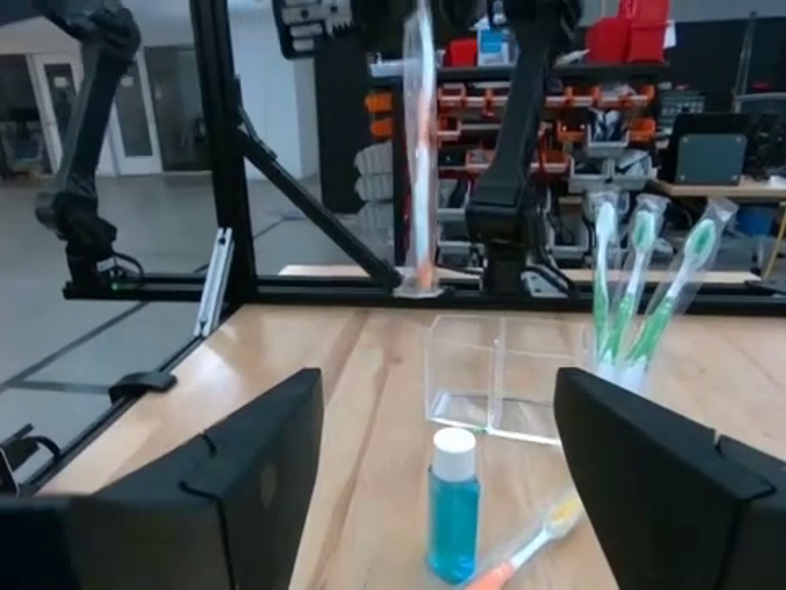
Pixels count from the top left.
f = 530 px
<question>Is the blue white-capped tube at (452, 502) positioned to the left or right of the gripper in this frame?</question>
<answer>Right</answer>
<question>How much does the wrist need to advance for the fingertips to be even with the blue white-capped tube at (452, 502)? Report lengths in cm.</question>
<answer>12.9 centimeters</answer>
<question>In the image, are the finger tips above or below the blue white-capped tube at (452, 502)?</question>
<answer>Above</answer>
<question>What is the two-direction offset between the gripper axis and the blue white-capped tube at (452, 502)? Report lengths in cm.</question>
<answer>2.4 centimeters to the right; 14.3 centimeters down</answer>
